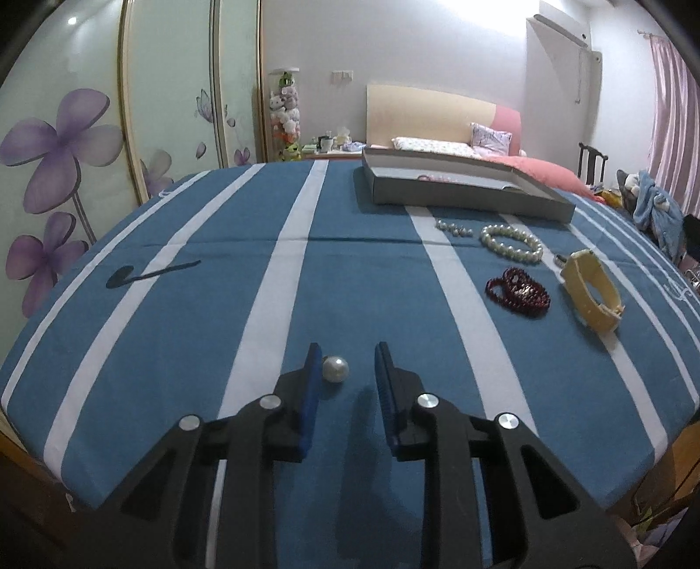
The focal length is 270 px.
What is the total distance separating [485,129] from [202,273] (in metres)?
2.464

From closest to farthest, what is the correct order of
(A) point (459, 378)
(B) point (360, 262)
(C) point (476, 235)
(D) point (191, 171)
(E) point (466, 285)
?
(A) point (459, 378)
(E) point (466, 285)
(B) point (360, 262)
(C) point (476, 235)
(D) point (191, 171)

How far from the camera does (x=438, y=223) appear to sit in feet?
0.862

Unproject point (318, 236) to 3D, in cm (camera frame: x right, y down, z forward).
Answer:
(-2.8, -4.5, 24.1)

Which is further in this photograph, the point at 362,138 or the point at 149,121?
the point at 362,138

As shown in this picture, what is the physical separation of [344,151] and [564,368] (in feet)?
6.699

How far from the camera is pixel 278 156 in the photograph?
2011 mm

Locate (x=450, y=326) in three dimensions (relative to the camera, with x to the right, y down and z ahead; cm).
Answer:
(6.2, 2.5, 15.7)

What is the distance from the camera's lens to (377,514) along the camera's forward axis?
0.251ft

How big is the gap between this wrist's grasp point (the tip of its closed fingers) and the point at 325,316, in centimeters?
4.0

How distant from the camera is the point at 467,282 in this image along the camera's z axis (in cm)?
19.1

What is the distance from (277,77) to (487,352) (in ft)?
7.626

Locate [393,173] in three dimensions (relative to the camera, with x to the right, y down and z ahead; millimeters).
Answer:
(73, -184, 413)

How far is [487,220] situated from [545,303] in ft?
0.496

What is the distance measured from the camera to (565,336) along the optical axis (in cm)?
14.4

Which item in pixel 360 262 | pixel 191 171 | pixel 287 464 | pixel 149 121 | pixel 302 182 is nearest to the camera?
pixel 287 464

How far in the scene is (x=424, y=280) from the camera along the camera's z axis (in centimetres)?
19.2

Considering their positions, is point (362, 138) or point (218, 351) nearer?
point (218, 351)

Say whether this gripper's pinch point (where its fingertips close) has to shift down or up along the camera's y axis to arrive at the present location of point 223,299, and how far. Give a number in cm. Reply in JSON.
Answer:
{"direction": "up", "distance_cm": 2.5}

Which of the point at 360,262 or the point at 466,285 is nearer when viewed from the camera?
the point at 466,285

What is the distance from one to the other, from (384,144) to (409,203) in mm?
2040

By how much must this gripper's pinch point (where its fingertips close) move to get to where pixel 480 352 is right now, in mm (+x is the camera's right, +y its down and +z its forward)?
(76, 4, 9)

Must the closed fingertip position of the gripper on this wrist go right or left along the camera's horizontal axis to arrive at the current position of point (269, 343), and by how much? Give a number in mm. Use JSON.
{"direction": "left", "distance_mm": 45}

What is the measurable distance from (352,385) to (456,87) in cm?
254.5

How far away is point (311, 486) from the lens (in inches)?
3.39

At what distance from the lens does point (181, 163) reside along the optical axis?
3.092 ft

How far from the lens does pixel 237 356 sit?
0.137 meters
